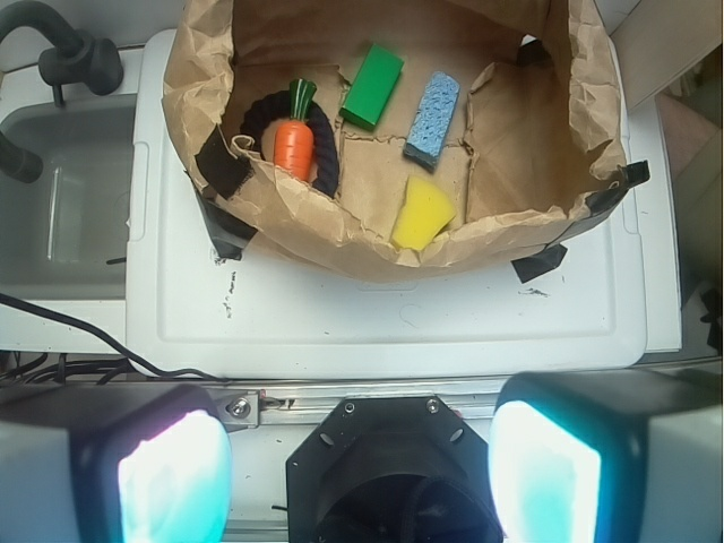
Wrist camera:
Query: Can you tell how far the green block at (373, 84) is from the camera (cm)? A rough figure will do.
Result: ~28 cm.
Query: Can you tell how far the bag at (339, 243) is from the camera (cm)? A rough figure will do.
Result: ~17 cm.
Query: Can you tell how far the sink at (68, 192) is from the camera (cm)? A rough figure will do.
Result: ~37 cm.
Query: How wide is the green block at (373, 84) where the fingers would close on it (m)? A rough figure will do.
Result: ~0.03 m.
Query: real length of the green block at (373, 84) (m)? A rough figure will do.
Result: ~0.06 m.
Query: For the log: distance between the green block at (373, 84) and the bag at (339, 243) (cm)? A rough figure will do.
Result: ~18 cm.
